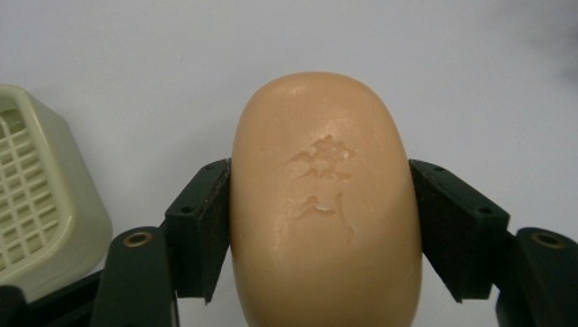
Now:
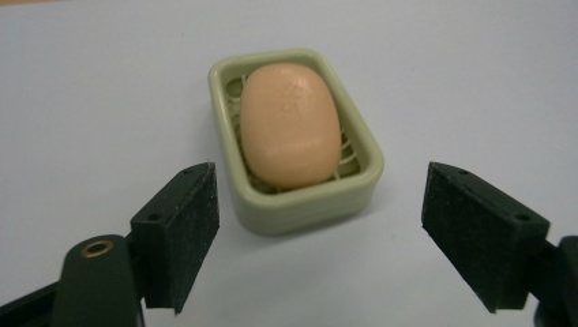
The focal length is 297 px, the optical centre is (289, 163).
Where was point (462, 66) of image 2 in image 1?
[240, 34]
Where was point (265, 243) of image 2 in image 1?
out of view
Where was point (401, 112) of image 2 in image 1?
[159, 118]
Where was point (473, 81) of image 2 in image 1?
[249, 52]
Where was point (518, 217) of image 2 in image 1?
on the gripper
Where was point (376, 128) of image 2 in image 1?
[128, 149]
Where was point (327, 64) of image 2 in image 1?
[28, 98]
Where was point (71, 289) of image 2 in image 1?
on the gripper
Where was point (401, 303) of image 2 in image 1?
out of view
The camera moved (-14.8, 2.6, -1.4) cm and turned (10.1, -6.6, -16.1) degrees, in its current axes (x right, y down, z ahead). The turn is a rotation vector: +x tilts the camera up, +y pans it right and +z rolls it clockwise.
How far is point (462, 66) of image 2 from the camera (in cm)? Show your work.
Match in image 1: (240, 34)
Lens distortion: small
Corrected for the turn = (240, 34) rotated by (-10.1, 6.6, 16.1) degrees = (304, 89)
Parallax in x = 304 - 462 = -158 px
Pixels from centre = 304 - 289 = 15 px
Depth = (focal length * move right - pixels from centre * move ahead) / parallax = (297 * (-14.8) - 15 * (-1.4)) / (-158) = (-4395.6 - (-21)) / (-158) = -4374.6 / (-158) = 27.7 cm
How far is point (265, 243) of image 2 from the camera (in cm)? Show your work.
Match in image 1: out of view, so can't triangulate
Depth ≈ 16.7 cm
